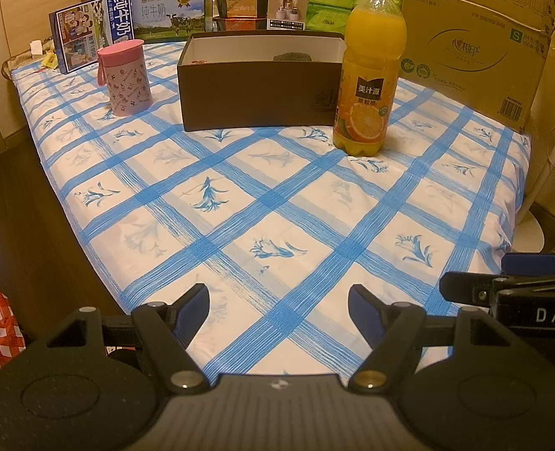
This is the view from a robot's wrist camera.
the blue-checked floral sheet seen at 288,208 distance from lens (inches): 15.0
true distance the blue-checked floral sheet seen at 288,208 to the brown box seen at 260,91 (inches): 8.2
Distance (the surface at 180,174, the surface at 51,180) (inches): 9.3
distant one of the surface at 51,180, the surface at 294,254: surface at 51,180
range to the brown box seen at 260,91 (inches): 18.1
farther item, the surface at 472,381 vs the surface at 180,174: surface at 180,174
